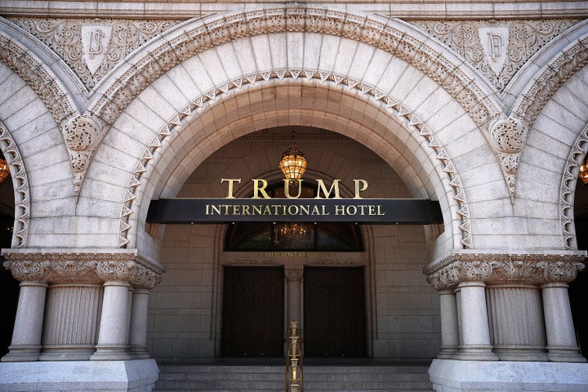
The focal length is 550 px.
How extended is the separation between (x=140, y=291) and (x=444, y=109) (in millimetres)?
6412

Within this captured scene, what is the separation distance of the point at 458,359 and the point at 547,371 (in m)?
1.35

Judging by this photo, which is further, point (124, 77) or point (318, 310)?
point (318, 310)

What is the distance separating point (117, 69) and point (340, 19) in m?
4.21

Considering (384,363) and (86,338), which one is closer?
(86,338)

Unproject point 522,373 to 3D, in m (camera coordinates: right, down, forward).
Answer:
(3.58, 2.78, 8.56)

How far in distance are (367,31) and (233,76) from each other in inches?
104

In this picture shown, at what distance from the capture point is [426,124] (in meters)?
9.90

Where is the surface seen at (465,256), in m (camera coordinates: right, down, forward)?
(2.83, 0.99, 9.02)

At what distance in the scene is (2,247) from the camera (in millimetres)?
14508

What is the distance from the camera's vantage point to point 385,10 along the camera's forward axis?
406 inches

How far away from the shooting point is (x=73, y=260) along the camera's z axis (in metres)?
8.95

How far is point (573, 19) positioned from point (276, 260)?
28.5 ft

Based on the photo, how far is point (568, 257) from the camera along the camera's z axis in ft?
29.5

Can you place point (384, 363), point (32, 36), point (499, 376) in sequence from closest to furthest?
1. point (499, 376)
2. point (32, 36)
3. point (384, 363)

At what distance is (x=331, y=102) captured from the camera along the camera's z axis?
1058 cm

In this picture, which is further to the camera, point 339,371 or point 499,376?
point 339,371

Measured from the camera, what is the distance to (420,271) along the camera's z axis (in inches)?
559

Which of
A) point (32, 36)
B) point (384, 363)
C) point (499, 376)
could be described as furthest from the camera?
point (384, 363)

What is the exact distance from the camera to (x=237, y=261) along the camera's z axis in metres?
14.5

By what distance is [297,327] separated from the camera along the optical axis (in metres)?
14.1

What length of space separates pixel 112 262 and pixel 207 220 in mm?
1857

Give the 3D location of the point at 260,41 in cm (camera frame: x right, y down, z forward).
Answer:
(-62, -291, 1029)
